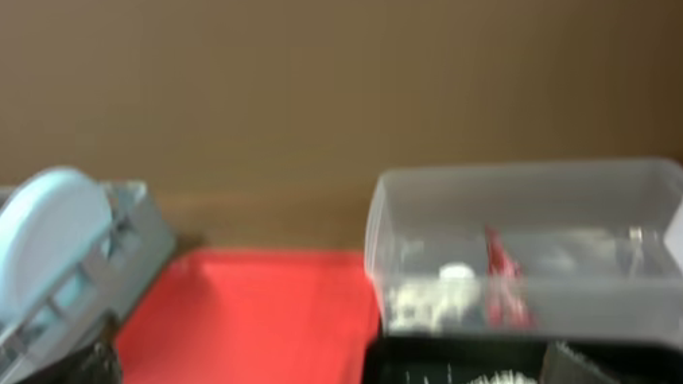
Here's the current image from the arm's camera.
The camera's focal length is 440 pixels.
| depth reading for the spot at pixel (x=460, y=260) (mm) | 530 |
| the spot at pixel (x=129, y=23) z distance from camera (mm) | 622 |
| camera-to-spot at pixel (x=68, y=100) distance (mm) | 703 |
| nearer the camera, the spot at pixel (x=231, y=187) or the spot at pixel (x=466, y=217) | spot at pixel (x=466, y=217) |
